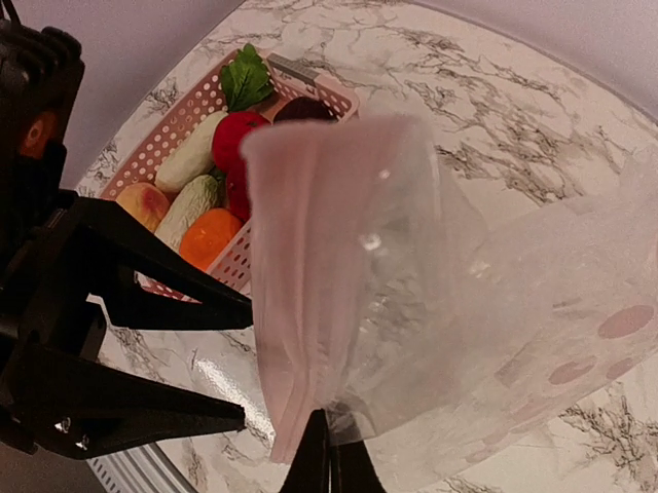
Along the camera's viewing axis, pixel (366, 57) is 44.0 cm out.
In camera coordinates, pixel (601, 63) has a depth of 32.6 cm.
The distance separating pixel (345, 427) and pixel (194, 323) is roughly 9.4 cm.
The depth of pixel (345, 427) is 7.7 cm.
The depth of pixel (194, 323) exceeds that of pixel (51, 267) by 5.5 cm.
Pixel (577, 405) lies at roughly 25.2 cm from the camera.
